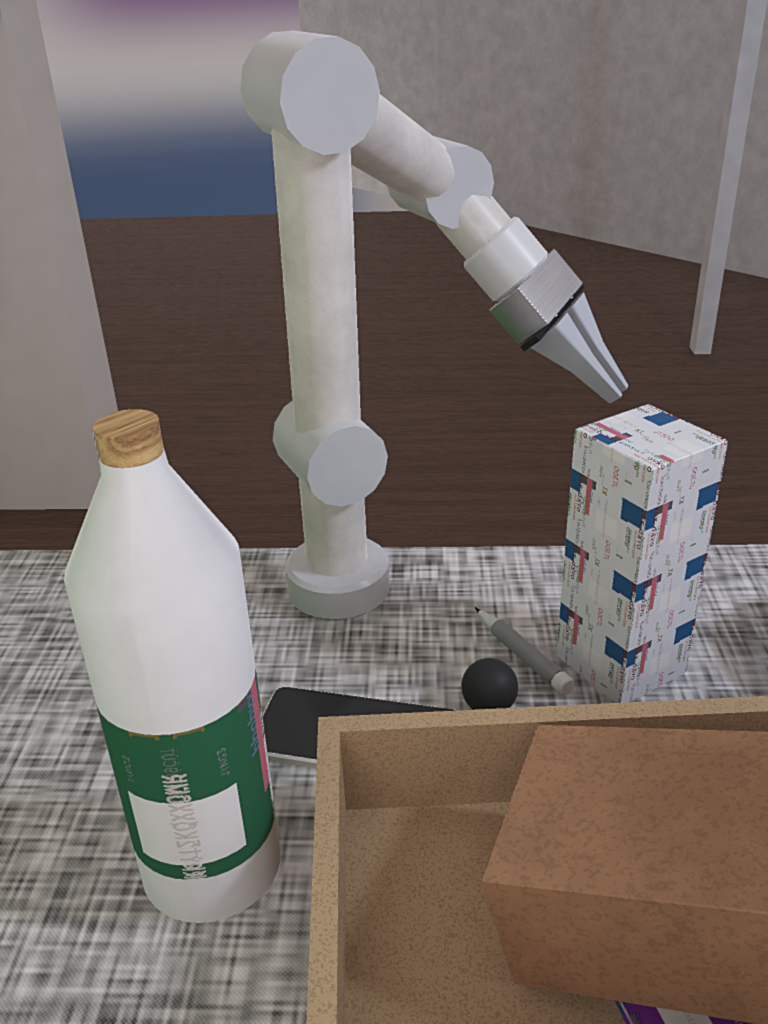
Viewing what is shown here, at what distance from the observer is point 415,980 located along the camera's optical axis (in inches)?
20.31

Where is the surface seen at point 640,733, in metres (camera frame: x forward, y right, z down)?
(0.540, 0.150, 0.130)

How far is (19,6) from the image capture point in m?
1.792

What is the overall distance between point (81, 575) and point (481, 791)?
1.028 feet

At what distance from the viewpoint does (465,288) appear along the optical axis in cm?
366.5

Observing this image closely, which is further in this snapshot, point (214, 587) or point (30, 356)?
point (30, 356)

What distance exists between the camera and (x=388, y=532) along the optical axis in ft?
7.035

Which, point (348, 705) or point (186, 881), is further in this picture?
point (348, 705)

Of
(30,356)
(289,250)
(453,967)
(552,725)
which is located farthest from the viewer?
(30,356)

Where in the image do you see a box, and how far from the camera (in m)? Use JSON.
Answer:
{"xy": [636, 548], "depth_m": 0.628}

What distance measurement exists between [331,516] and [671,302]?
3.006 meters

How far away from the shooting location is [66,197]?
6.622 ft

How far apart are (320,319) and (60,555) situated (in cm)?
39.7

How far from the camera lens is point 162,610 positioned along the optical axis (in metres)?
0.435

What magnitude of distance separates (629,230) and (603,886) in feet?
13.062

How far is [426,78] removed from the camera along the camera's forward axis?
4.594m

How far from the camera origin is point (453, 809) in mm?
618

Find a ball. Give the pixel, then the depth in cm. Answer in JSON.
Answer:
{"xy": [489, 685], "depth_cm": 67.1}

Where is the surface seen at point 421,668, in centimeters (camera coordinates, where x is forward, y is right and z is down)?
(74.4, 3.0, 12.6)
